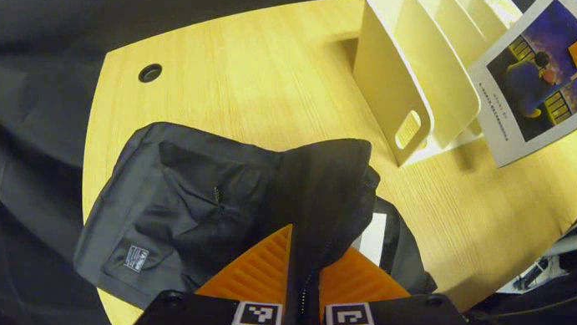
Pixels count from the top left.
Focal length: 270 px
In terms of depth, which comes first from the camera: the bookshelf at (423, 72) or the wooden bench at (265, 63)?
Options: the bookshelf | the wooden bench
the bookshelf
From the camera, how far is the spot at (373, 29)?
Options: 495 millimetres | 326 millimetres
326 millimetres
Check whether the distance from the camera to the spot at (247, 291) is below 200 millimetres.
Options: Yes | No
Yes
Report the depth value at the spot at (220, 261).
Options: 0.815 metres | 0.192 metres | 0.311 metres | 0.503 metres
0.311 metres
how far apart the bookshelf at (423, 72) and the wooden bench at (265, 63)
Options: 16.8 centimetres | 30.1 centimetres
30.1 centimetres
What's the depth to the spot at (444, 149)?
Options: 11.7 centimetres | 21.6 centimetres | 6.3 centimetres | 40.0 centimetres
40.0 centimetres
